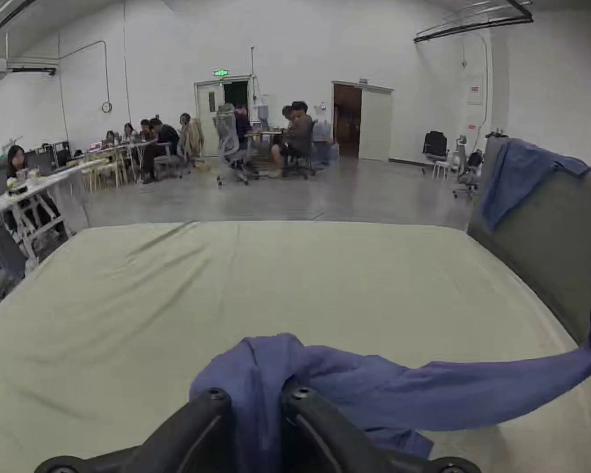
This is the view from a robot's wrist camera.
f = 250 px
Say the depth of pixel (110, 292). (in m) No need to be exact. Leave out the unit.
0.6
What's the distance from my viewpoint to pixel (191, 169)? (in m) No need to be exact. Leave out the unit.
4.6
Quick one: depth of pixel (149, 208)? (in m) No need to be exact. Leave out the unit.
2.8
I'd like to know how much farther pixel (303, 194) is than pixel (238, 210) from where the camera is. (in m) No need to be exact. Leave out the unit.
0.6
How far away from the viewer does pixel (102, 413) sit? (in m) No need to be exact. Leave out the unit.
0.3
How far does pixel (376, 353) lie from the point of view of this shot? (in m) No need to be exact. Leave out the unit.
0.5
